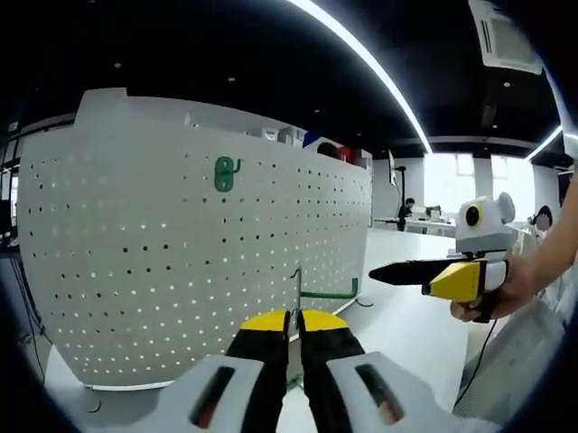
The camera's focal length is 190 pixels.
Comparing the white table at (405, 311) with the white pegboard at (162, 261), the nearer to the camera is the white pegboard.
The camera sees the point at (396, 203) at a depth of 4445 millimetres.
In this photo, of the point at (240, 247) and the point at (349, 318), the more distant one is the point at (349, 318).
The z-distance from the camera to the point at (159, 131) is 162 millimetres.
